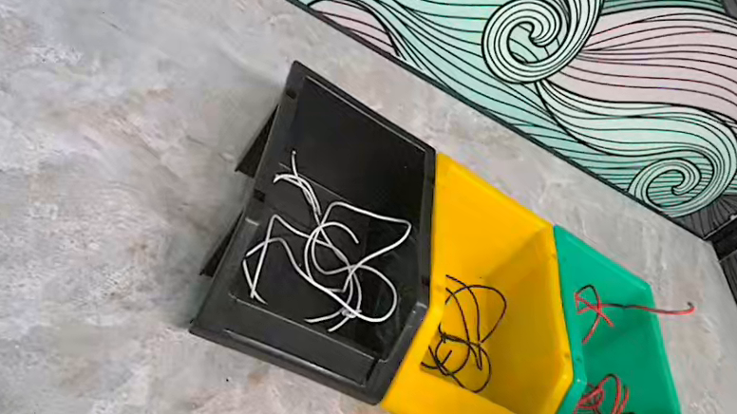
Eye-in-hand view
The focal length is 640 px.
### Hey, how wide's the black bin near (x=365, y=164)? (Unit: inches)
5 in

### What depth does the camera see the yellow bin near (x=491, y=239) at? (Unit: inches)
21 in

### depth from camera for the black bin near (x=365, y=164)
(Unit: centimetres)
48 cm

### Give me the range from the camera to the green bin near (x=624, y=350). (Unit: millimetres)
559 mm

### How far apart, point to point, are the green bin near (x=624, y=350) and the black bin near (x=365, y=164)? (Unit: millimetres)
272 mm

